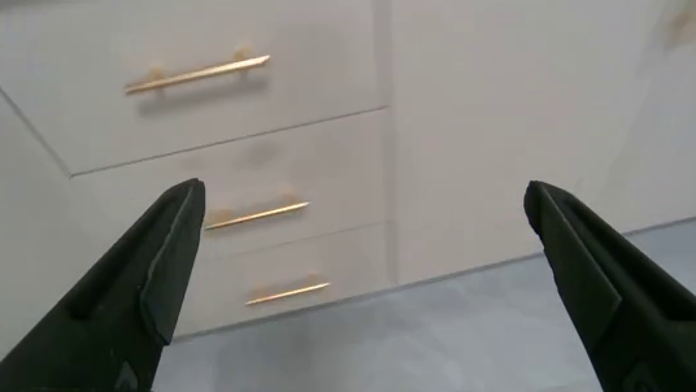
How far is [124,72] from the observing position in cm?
44.3

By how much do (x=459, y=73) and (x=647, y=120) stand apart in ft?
1.30

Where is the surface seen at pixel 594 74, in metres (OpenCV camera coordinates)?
(0.350, -0.173, 0.609)

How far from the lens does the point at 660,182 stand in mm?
855

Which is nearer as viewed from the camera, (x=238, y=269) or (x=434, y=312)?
(x=238, y=269)

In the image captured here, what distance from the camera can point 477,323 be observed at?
89.9 centimetres

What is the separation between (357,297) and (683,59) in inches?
28.28

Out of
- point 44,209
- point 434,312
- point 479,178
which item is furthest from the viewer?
point 434,312

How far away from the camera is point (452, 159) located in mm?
652

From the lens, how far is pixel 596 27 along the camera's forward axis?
21.72 inches

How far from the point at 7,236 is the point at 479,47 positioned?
26.69 inches

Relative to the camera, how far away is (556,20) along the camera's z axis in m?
0.53

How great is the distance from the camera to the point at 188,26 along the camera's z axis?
1.402 ft

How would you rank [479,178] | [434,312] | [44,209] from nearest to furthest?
1. [44,209]
2. [479,178]
3. [434,312]

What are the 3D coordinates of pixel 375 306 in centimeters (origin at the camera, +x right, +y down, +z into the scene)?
(6.2, 25.0, 94.2)

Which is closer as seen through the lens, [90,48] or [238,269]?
[90,48]

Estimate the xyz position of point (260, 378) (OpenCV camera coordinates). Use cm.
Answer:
(-18.3, 38.1, 86.5)

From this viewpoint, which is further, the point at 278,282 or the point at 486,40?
the point at 278,282

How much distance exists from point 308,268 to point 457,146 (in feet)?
1.09

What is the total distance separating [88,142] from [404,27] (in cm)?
39.0

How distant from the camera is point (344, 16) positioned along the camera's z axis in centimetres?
45.9

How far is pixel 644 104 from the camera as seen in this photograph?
26.92 inches

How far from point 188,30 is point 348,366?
2.281 ft
